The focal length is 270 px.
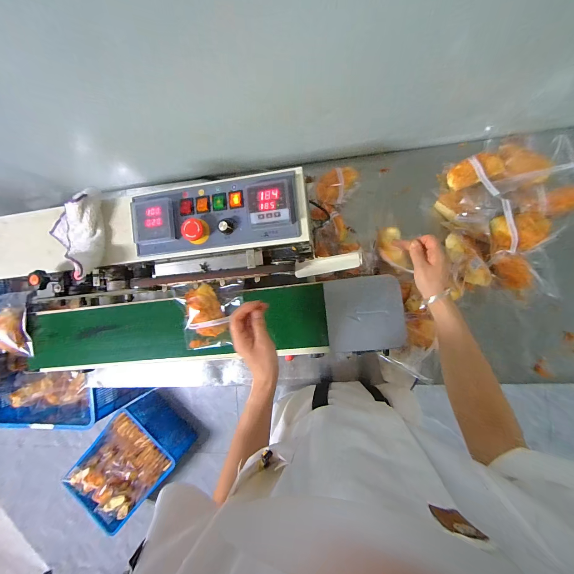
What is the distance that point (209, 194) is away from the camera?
482 mm

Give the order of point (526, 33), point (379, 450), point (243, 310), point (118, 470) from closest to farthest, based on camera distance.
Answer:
1. point (379, 450)
2. point (243, 310)
3. point (526, 33)
4. point (118, 470)

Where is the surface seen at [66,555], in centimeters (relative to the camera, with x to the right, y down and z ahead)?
(-122.5, 149.3, 148.8)

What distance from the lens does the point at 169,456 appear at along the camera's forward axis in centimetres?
129.2

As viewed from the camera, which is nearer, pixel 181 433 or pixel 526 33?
pixel 526 33

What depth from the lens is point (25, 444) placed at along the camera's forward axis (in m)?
1.429

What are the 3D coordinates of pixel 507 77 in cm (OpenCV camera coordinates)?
(46.4, -44.0, 56.3)

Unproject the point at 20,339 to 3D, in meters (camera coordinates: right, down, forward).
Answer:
(-0.631, 0.124, 0.634)

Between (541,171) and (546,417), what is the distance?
4.222 ft

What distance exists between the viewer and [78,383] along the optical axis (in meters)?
0.880

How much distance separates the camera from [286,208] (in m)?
0.456

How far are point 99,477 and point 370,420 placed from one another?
161.0cm

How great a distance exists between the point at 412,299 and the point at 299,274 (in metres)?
0.282

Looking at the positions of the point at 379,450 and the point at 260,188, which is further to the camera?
the point at 260,188

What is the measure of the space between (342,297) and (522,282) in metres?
0.410

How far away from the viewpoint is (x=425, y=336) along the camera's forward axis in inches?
23.68

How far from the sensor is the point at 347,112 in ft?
2.048

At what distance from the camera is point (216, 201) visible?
48.2 centimetres

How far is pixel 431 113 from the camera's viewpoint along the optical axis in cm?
61.2

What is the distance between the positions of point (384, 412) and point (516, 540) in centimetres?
19.2

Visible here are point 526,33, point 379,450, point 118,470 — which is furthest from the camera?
point 118,470

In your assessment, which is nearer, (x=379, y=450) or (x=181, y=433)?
(x=379, y=450)

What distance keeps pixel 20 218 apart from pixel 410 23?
0.874 m
